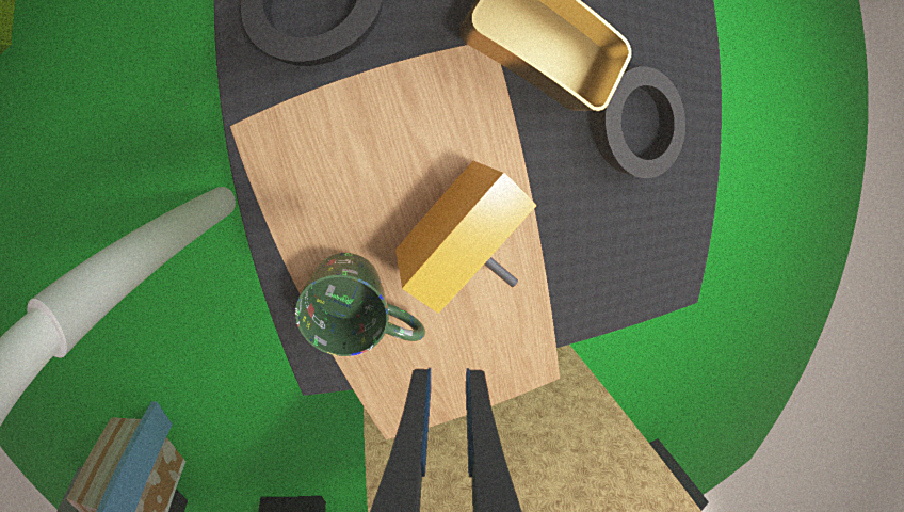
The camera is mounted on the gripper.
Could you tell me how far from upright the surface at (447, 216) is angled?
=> 0 deg
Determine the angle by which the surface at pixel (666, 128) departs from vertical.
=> 0 deg
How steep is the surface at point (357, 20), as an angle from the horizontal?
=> 0 deg
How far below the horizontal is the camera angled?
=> 66 deg
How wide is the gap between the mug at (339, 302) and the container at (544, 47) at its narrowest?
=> 20.2 centimetres
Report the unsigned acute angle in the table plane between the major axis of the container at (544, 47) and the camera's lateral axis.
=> 28 deg
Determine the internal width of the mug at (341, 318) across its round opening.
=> 7.0 centimetres
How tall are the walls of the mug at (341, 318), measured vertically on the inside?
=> 5.1 centimetres
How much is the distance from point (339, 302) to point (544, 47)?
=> 29.8 centimetres
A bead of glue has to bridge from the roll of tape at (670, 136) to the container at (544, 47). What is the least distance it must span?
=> 0.7 centimetres
